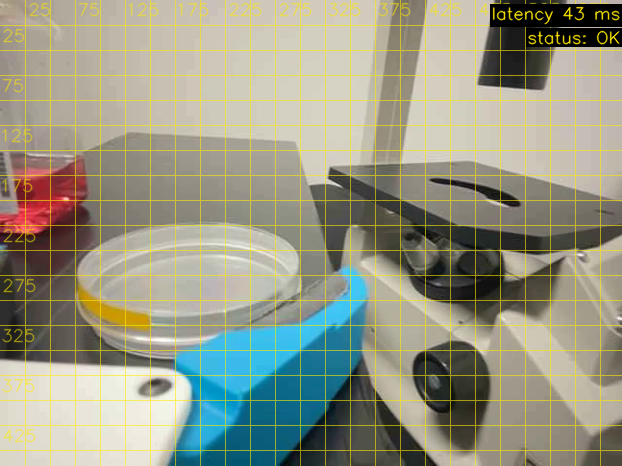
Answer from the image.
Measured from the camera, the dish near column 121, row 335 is 15.2 centimetres away.
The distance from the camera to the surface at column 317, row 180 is 114.7 centimetres.
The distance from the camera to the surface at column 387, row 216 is 40.7 centimetres.
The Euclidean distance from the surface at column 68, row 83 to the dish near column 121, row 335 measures 20.8 centimetres.
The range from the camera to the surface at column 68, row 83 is 28.1 centimetres.
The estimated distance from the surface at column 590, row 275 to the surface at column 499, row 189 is 11.5 centimetres.
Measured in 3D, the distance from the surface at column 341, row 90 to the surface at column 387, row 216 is 74.4 centimetres.
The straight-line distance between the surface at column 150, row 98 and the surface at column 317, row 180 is 46.2 centimetres.
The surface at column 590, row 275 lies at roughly 24.7 centimetres from the camera.
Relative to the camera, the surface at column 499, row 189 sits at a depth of 34.5 centimetres.
